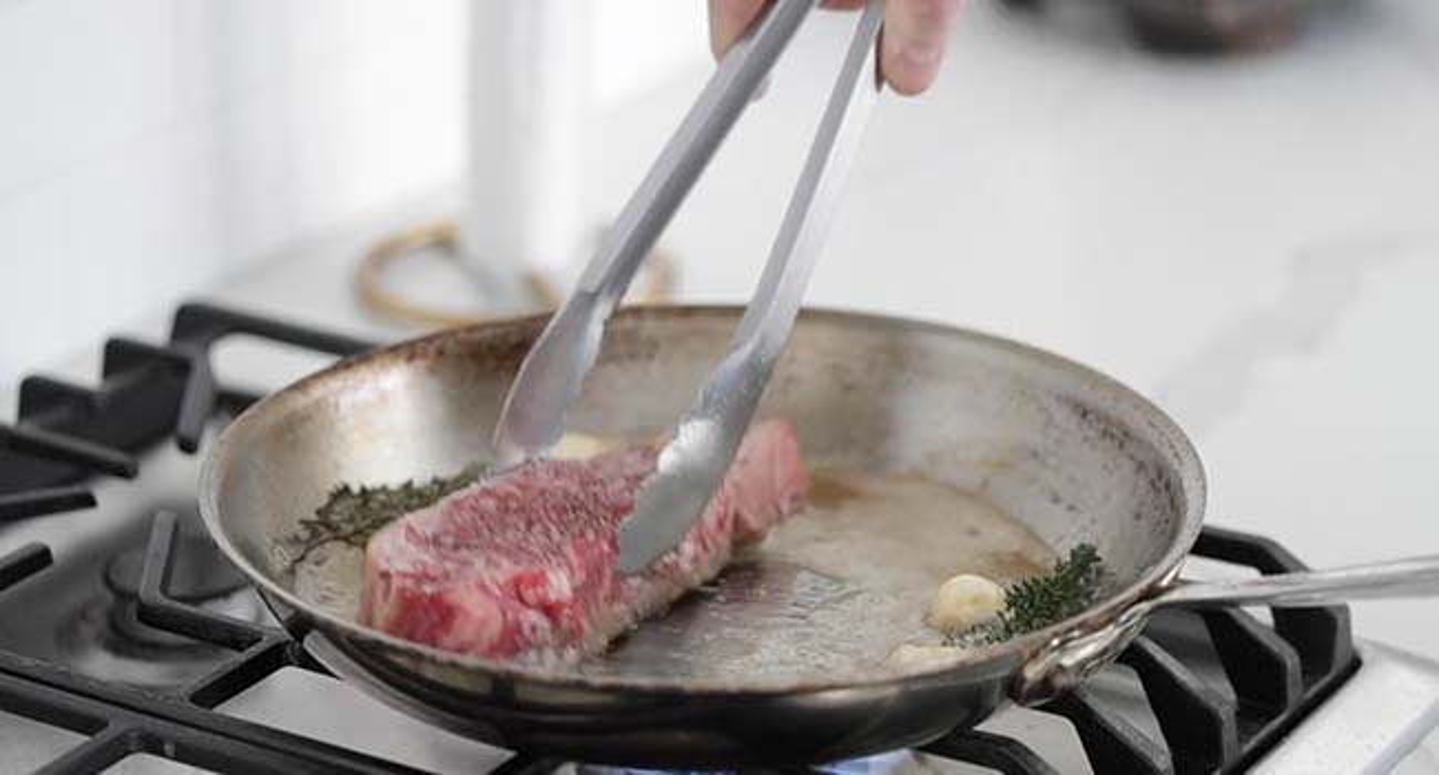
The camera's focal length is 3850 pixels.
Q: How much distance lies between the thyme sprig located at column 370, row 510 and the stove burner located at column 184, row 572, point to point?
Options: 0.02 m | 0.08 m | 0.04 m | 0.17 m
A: 0.08 m
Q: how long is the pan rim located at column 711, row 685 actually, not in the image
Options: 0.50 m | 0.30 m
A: 0.30 m
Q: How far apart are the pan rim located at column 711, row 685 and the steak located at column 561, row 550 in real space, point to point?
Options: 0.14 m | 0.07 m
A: 0.14 m
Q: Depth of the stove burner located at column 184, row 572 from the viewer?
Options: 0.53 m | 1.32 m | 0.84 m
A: 1.32 m
